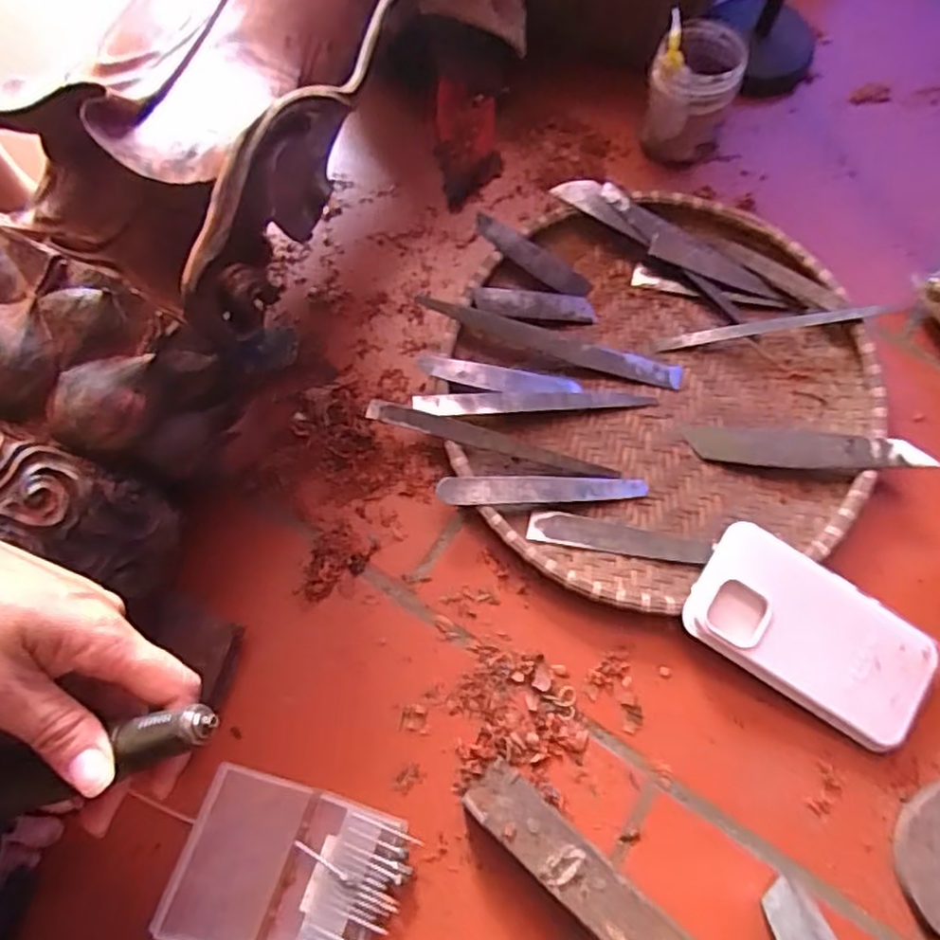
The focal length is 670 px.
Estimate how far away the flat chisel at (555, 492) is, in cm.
50.5
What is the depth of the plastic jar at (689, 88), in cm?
58.6
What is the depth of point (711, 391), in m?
0.52
